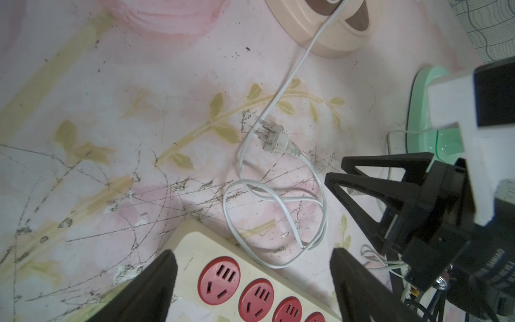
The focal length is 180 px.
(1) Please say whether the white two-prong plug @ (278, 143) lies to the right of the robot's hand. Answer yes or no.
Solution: yes
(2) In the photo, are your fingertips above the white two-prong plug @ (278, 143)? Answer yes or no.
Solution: no
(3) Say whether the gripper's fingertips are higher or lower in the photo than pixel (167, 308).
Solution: higher
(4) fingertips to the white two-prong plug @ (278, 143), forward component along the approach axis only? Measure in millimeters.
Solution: 125 millimeters
